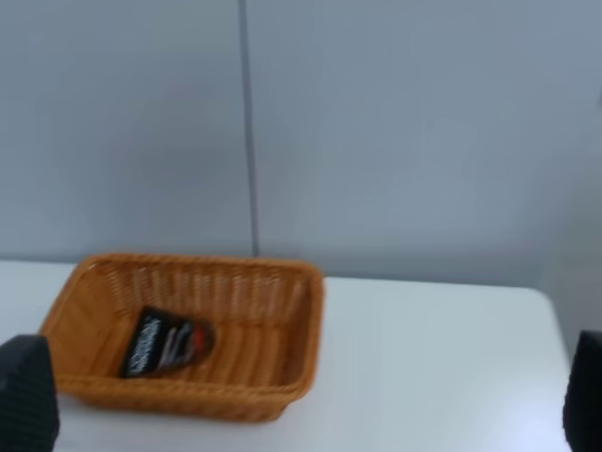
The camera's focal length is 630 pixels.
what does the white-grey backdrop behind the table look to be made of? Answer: smooth flat panels with a seam between them
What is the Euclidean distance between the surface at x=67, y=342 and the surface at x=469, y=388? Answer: Straight line: 45.4cm.
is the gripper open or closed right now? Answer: It's open, with the two dark fingers far apart at the left and right edges.
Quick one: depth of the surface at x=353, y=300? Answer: Its depth is about 84.3cm.
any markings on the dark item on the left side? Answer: Yes, it has pale lettering printed on its black surface.
